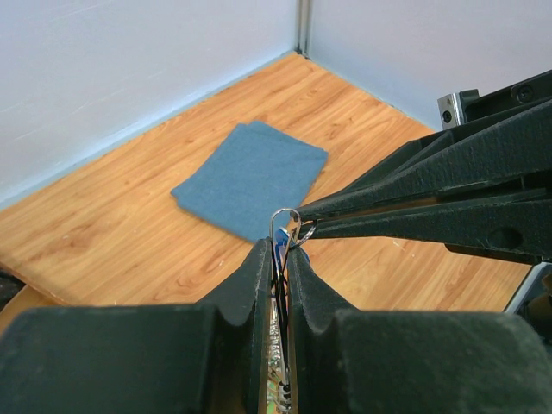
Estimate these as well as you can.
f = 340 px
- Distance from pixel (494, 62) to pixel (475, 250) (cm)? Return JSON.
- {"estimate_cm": 62.3}
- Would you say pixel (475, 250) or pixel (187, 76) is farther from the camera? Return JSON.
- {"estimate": "pixel (187, 76)"}
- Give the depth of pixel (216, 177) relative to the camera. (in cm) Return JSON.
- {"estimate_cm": 62.2}
